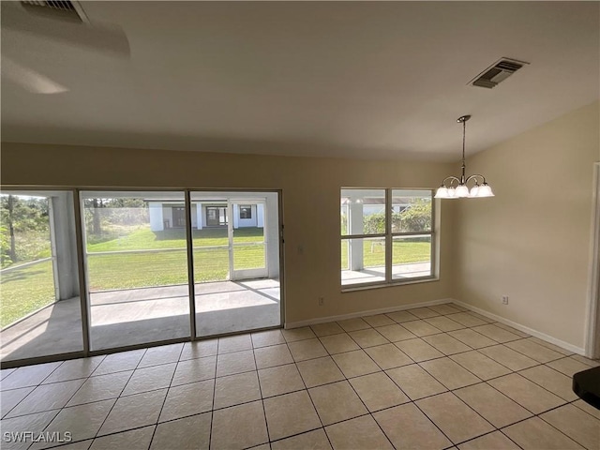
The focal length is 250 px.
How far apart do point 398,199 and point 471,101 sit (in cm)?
191

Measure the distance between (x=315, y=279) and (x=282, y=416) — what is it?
1852 millimetres

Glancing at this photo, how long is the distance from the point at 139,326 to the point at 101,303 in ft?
1.89

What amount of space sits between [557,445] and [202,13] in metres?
3.60

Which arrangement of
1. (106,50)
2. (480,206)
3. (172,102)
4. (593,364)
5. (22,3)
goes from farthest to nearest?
1. (480,206)
2. (593,364)
3. (172,102)
4. (106,50)
5. (22,3)

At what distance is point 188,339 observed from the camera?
10.8ft

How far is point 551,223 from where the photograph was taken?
3.00m

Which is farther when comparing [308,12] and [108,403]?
[108,403]

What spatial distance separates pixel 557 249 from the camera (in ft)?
9.70

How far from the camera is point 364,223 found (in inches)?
160

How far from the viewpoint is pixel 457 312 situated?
158 inches

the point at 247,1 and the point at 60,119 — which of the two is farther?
the point at 60,119

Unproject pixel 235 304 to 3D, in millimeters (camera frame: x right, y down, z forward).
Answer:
(-1131, 1395, 4340)

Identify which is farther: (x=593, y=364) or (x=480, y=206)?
(x=480, y=206)

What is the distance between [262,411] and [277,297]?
2.57 metres

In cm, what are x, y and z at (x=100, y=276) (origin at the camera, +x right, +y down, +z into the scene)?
(-253, 65, 313)

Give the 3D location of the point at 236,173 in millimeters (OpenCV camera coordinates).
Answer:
(-836, -675, 3256)

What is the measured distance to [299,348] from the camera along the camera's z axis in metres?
3.07

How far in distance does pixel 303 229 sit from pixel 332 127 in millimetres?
1432

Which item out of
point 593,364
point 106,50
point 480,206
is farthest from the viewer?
point 480,206

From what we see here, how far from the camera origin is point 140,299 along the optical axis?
3.65 meters

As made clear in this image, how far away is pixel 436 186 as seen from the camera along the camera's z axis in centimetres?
420

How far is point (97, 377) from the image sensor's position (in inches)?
101
